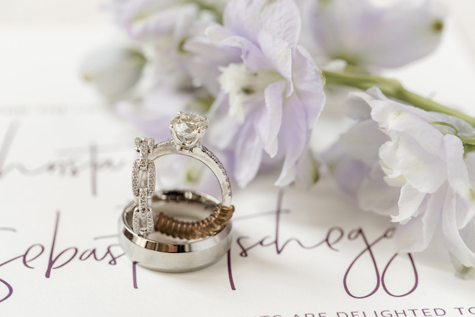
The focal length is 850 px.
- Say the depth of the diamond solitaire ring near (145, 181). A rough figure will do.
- 18 centimetres
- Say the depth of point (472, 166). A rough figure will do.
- 16 centimetres
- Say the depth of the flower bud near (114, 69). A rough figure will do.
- 22 centimetres
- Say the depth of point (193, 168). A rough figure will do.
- 20 centimetres
